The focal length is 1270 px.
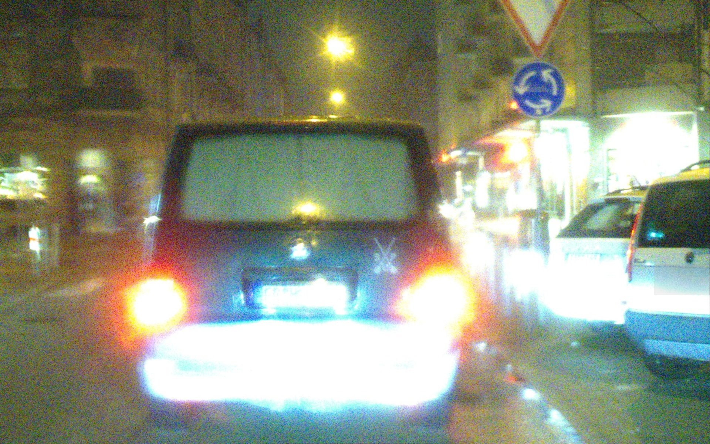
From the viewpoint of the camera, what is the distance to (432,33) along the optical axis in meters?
13.4

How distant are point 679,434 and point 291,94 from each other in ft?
10.8

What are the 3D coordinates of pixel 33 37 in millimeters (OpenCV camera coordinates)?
(-11879, -6638, 47185)

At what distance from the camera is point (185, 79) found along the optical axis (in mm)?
62927

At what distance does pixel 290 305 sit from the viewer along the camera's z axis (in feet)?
22.8

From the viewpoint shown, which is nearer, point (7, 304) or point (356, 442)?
point (356, 442)

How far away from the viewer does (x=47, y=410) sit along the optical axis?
890 cm

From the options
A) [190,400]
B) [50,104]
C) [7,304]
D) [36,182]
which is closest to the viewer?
[190,400]

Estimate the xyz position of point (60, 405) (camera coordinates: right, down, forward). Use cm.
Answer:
(-214, 136, 926)

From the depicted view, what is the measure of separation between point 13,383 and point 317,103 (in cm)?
441

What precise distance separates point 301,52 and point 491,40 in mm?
6730

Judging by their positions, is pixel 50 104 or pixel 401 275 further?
pixel 50 104

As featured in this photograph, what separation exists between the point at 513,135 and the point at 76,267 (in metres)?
11.2

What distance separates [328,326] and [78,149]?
41543mm

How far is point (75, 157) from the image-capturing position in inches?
1853

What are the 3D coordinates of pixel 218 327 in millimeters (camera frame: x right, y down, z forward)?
(-727, 593, 6881)

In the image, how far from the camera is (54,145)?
154ft

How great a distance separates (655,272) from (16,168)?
40.6m

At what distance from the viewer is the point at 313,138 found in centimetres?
707

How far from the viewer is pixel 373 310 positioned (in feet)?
22.7

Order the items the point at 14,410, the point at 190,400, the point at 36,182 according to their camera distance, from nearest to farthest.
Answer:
the point at 190,400
the point at 14,410
the point at 36,182

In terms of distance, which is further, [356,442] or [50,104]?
[50,104]

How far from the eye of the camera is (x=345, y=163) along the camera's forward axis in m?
7.11
